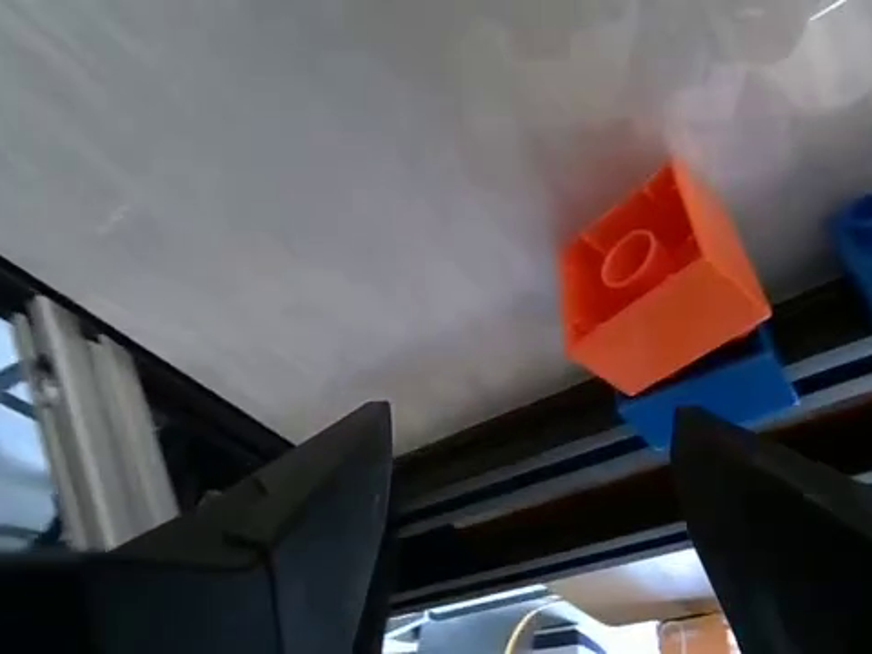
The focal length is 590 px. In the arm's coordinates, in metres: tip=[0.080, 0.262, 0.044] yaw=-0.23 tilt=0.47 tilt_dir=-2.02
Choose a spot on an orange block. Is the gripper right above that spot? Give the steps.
Orange block: pixel (662, 289)
Spot straight below the gripper: (551, 266)
Error right in the picture ~ 0.020 m
Error up in the picture ~ 0.019 m, after correcting for the viewing angle (in raw pixels, the point is below the landing spot)
Picture right, in the arm's axes = (cos(yaw), sin(yaw)) = (cos(-0.23), sin(-0.23)) = (0.974, -0.228)
Picture up, in the arm's axes = (-sin(yaw), cos(yaw)) = (0.228, 0.974)
Move = error right * picture right + error up * picture up = 0.020 * (0.974, -0.228) + 0.019 * (0.228, 0.974) = (0.024, 0.014) m
Goal = tip + move = (0.080, 0.262) + (0.024, 0.014) = (0.104, 0.276) m
Distance to move = sqrt(0.024**2 + 0.014**2) = 0.028 m
Lined up (within 0.02 m)? 0.028 >= 0.02, so no
